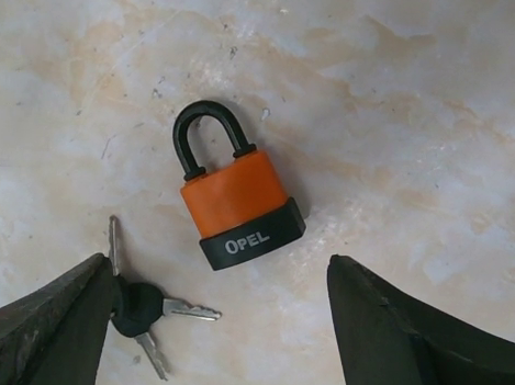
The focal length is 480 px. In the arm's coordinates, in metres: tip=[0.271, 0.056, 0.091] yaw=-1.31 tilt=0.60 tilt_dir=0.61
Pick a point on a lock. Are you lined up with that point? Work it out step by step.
Lock: at (244, 211)
Spot straight below the gripper: (258, 205)
Gap right in the picture ≈ -0.006 m
Gap up in the picture ≈ -0.003 m
Picture right, in the arm's axes = (cos(yaw), sin(yaw)) = (cos(-1.31), sin(-1.31)) = (0.258, -0.966)
Picture up, in the arm's axes = (-sin(yaw), cos(yaw)) = (0.966, 0.258)
Move = gap right × picture right + gap up × picture up = -0.006 × (0.258, -0.966) + (-0.003) × (0.966, 0.258) = (-0.004, 0.005) m
Target = tip + move = (0.271, 0.056) + (-0.004, 0.005) = (0.267, 0.061) m
Length of the move = √((-0.004)² + 0.005²) = 0.006 m
Lined up (within 0.02 m)? 0.006 < 0.02, so yes
